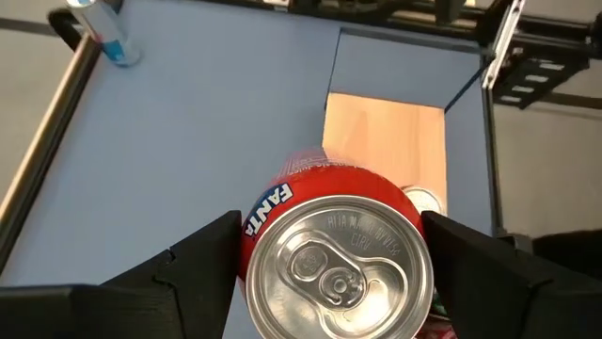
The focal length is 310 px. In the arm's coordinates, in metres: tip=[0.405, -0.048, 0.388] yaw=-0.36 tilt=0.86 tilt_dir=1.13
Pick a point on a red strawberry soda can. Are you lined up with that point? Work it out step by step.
Red strawberry soda can: at (337, 267)
Spot straight below the gripper: (331, 225)
Error right in the picture ≈ 0.000 m
Error up in the picture ≈ -0.016 m
Picture right, in the arm's axes = (cos(yaw), sin(yaw)) = (cos(-0.36), sin(-0.36)) = (0.936, -0.352)
Picture up, in the arm's axes = (-sin(yaw), cos(yaw)) = (0.352, 0.936)
Move = error right × picture right + error up × picture up = 0.000 × (0.936, -0.352) + (-0.016) × (0.352, 0.936) = (-0.006, -0.015) m
Goal = tip + move = (0.405, -0.048) + (-0.006, -0.015) = (0.399, -0.063) m
Length of the move = √((-0.006)² + (-0.015)²) = 0.016 m
Lined up (within 0.02 m)? 0.016 < 0.02, so yes
